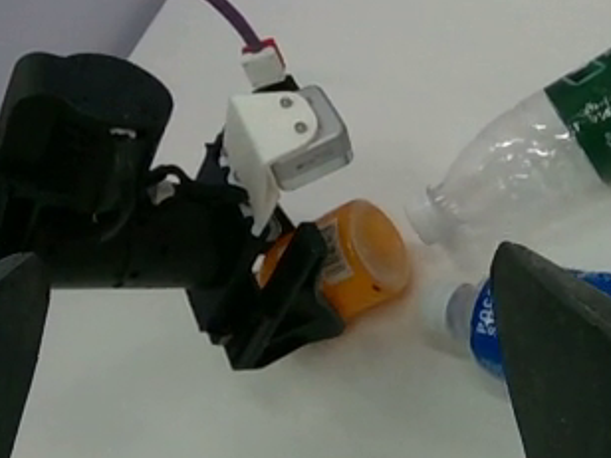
The depth of the spot at pixel [423, 230] is 47.3 cm.
In the real scene, the spot at pixel [177, 28] and the spot at pixel [457, 62] are separated by 39.4 cm, point to point.
The spot at pixel [423, 230] lies at a distance from the spot at pixel [223, 141] of about 13.4 cm.
Of the spot at pixel [457, 62] and the spot at pixel [177, 28], the more remote from the camera is the spot at pixel [177, 28].
The real-world distance between the spot at pixel [133, 256] and the spot at pixel [131, 395] is approximately 25.5 cm.
Relative to the camera, the spot at pixel [122, 221] sits at a depth of 35.8 cm.
The distance between the lens and the spot at pixel [131, 395] is 60.2 cm.
The estimated depth of the spot at pixel [133, 256] from the camera is 37.8 cm.
